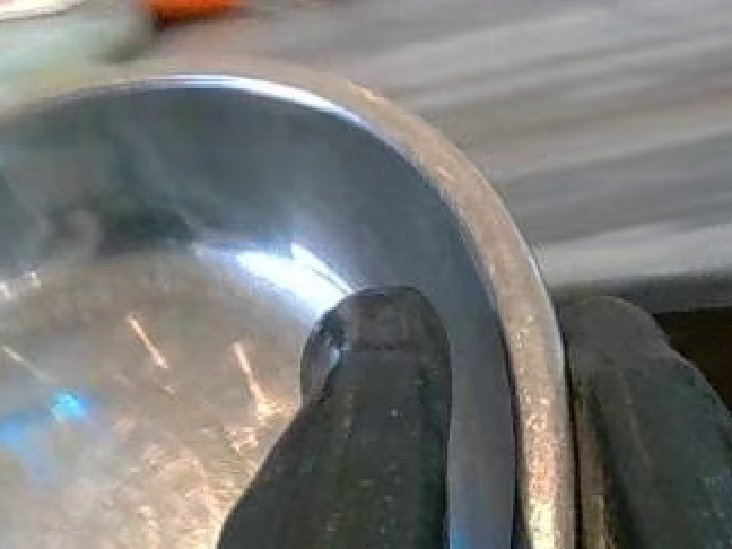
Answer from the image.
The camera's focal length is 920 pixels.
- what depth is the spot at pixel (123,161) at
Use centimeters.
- 16.4 centimeters
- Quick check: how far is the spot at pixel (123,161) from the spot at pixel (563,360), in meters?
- 0.103 meters
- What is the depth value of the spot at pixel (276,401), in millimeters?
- 142 millimeters
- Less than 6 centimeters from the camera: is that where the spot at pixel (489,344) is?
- no
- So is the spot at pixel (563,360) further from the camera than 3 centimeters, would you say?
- yes
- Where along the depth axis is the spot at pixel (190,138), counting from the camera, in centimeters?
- 15.4 centimeters
